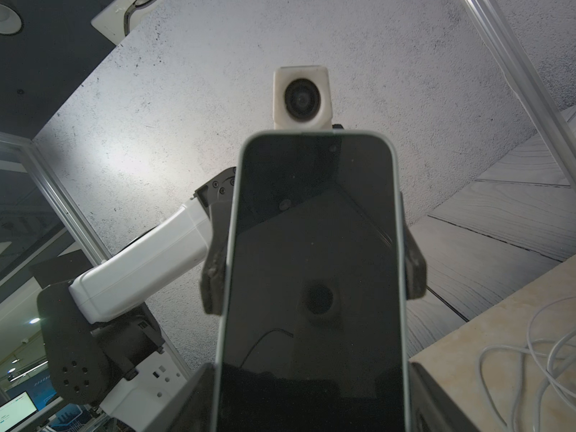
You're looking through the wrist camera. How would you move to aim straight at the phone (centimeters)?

Right 0.3cm, up 6.1cm.

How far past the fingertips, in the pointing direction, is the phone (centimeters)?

2.5cm.

